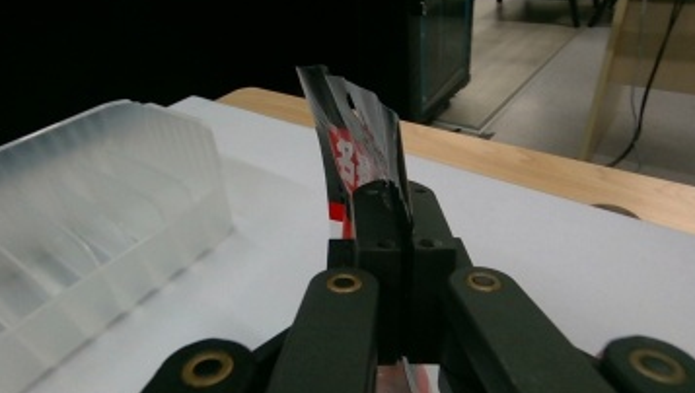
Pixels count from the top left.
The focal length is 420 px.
deeper of point (2, 191) and point (514, 96) ... Point (514, 96).
farthest of point (127, 181) and point (678, 117) ... Point (678, 117).
point (614, 142) z distance from camera ... 1.55 m.
point (427, 76) depth ... 1.64 m.
camera-to-point (553, 265) distance ... 0.28 m.
distance from point (427, 76) to point (614, 142) ... 0.75 m.
